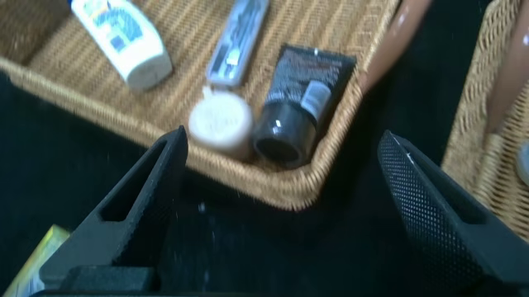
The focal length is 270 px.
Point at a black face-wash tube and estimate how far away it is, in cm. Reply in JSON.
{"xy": [312, 71], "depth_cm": 20.7}
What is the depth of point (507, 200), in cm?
20.6
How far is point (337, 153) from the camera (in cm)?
24.3
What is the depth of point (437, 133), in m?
0.237
